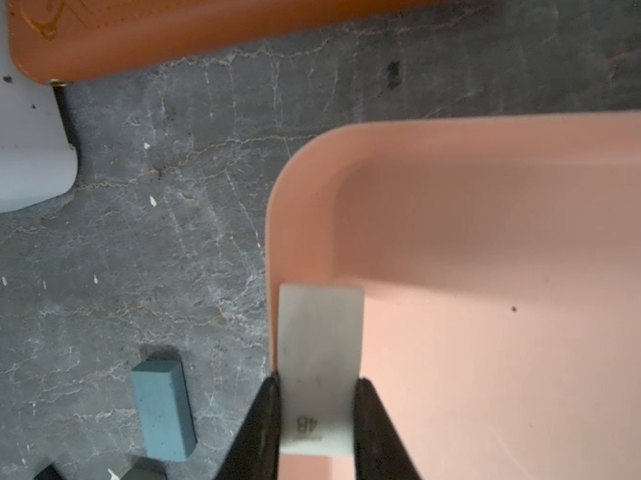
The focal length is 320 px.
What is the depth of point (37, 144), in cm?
13.8
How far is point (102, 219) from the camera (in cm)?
16.4
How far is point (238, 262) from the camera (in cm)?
14.6
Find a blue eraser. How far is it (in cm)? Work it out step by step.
Position in the image: (159, 385)
Endpoints: (139, 415), (189, 406)
Span in the image = sqrt((189 - 139)**2 + (415 - 406)**2) = 51 px
True span ~ 2.7 cm
Depth = focal length * true span / span in the image = 320 * 2.7 / 51 = 16.9 cm
